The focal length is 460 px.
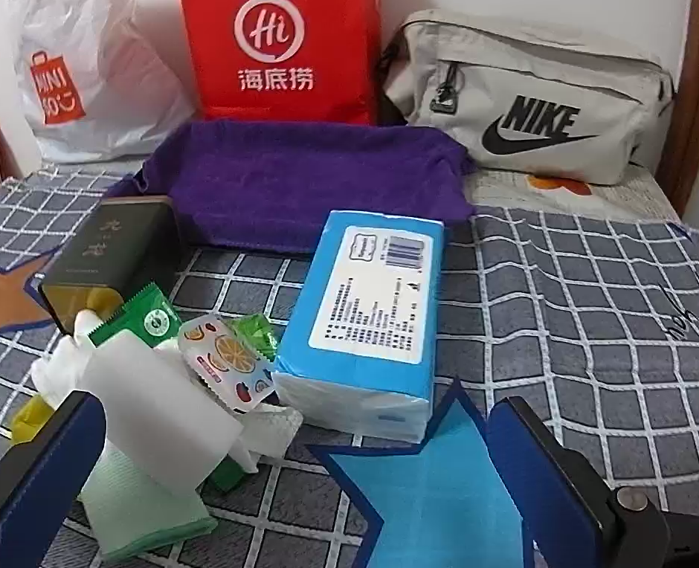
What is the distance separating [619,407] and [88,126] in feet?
2.079

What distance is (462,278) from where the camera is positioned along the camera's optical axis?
0.383 metres

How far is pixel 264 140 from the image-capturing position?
0.537 m

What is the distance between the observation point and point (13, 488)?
6.0 cm

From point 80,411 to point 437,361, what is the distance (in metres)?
0.261

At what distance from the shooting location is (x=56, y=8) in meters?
0.381

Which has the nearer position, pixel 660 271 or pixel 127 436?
pixel 127 436

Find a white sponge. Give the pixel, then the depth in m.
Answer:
[160, 415], 0.200 m

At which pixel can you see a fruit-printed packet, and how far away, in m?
[227, 360], 0.254 m

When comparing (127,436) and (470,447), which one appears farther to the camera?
(470,447)

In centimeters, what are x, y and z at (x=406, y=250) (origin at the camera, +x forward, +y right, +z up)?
(31.3, 3.9, 2.3)

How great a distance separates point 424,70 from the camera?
49.3 cm

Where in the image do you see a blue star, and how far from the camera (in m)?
[436,512], 0.233 m

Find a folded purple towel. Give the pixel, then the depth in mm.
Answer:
(309,185), 483 mm

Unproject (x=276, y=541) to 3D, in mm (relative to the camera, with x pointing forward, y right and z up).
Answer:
(222, -36, -142)

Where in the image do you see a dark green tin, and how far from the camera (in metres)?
[108,259], 0.301 metres

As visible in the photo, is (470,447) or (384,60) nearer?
(470,447)

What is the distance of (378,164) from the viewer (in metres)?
0.508

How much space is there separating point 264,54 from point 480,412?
0.451 meters

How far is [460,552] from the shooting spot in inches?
8.36

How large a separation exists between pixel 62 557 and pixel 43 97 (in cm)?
54.2

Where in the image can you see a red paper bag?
(279, 29)

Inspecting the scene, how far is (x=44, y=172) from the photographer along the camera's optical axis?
526 mm
